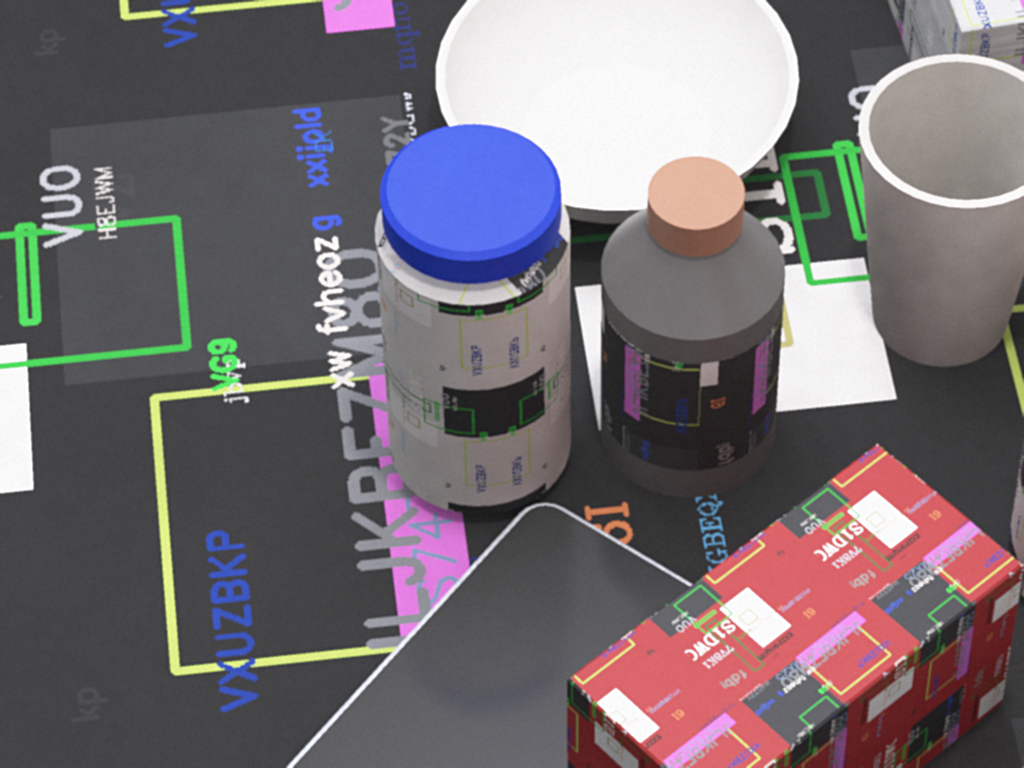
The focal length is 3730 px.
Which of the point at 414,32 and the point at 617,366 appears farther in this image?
the point at 414,32

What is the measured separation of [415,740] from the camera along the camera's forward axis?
3.806 feet

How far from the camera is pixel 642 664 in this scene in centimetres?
109.4

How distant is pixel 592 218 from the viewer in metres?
1.27

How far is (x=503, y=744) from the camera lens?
1159 millimetres

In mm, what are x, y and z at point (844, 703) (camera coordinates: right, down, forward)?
(97, 93, 1085)

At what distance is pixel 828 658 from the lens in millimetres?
1095

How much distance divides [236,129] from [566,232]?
220mm

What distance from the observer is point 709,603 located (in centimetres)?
110.8

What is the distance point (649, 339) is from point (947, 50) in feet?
0.62

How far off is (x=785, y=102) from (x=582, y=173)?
0.252ft

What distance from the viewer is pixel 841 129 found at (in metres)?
1.32

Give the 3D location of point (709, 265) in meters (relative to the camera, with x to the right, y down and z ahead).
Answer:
(0.061, -0.037, 1.154)

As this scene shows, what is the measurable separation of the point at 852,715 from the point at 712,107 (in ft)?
1.00

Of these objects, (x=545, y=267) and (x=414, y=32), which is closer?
(x=545, y=267)

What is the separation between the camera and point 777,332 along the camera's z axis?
3.892ft
